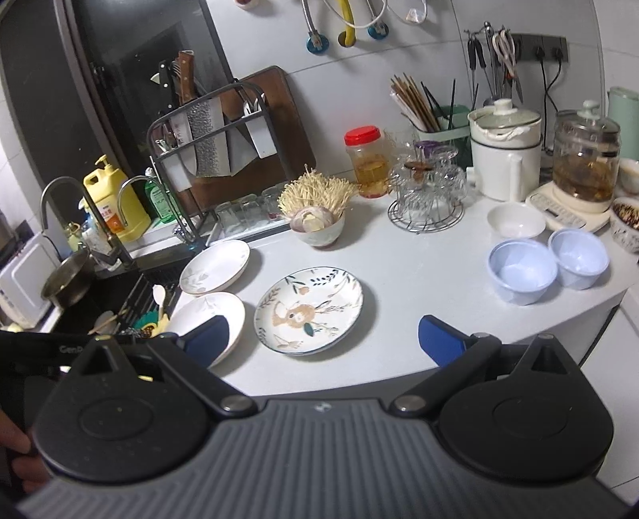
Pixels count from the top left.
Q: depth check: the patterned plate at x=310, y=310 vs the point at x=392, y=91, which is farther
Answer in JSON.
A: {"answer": "point at x=392, y=91"}
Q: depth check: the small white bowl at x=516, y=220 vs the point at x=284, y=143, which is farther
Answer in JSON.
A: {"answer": "point at x=284, y=143"}
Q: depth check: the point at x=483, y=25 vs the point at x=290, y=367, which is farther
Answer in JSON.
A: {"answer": "point at x=483, y=25"}
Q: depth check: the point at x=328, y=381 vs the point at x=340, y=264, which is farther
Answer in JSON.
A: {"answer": "point at x=340, y=264"}
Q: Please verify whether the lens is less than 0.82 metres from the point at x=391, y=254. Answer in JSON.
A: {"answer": true}
